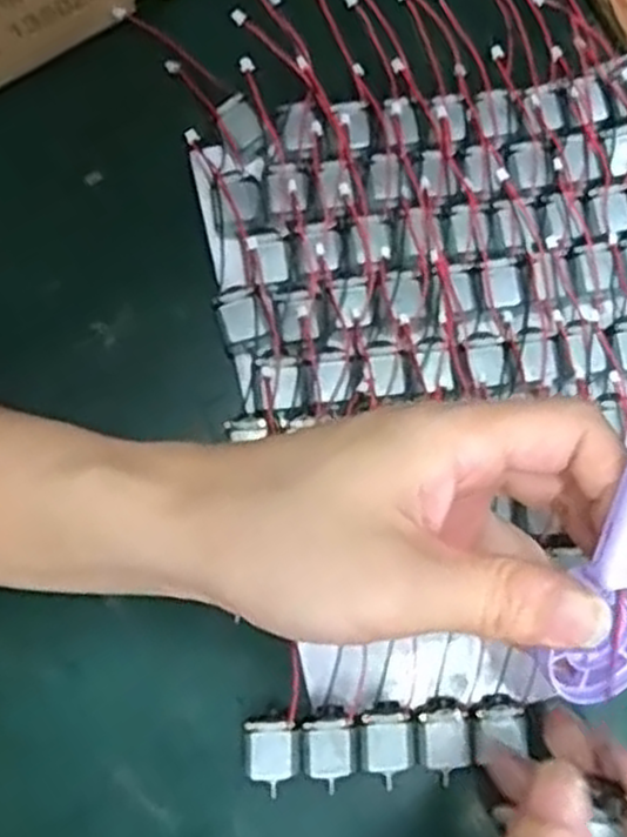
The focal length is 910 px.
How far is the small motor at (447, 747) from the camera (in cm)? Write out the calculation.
Edge pixels: (444, 706), (444, 779)
Real size ≈ 2.6 cm
Size in the image = 779 - 706 = 73 px
Distance from the camera = focal length · real size / size in the image = 910 · 2.6 / 73 = 32.4 cm
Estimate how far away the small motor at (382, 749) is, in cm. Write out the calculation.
Edge pixels: (389, 711), (388, 788)
Real size ≈ 2.7 cm
Size in the image = √((389 - 388)² + (788 - 711)²) = 77 px
Distance from the camera = focal length · real size / size in the image = 910 · 2.7 / 77 = 31.9 cm
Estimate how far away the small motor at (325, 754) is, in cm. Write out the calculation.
Edge pixels: (332, 718), (332, 790)
Real size ≈ 2.6 cm
Size in the image = 790 - 718 = 72 px
Distance from the camera = focal length · real size / size in the image = 910 · 2.6 / 72 = 32.9 cm
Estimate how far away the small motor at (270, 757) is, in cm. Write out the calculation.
Edge pixels: (272, 719), (272, 796)
Real size ≈ 2.7 cm
Size in the image = 796 - 719 = 77 px
Distance from the camera = focal length · real size / size in the image = 910 · 2.7 / 77 = 31.9 cm
